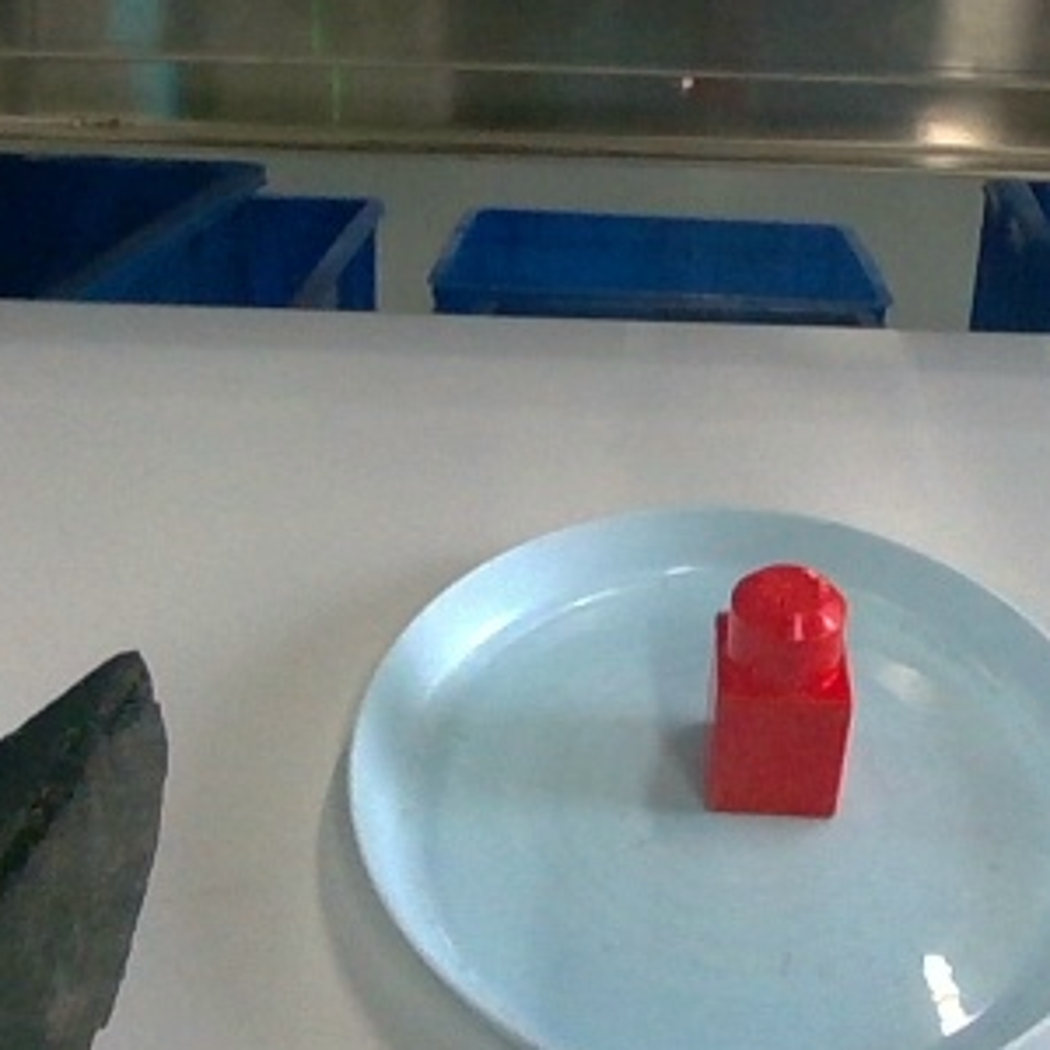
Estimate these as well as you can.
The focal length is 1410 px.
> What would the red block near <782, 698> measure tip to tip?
0.059 meters.
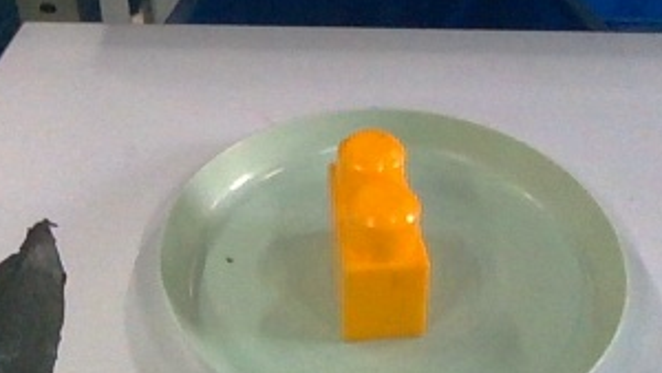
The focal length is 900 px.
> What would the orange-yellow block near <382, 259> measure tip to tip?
0.075 meters.
